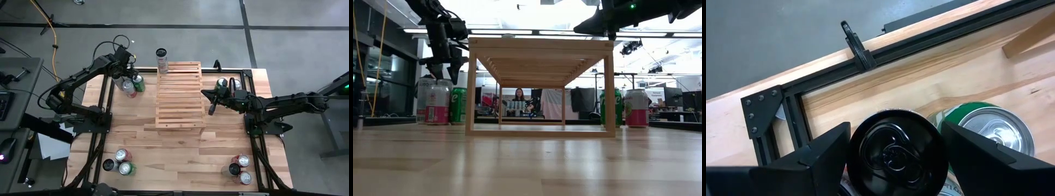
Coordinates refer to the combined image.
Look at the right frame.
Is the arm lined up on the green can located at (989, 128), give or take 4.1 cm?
no
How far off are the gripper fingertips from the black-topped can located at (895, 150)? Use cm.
1.3
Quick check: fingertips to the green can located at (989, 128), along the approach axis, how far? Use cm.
0.8
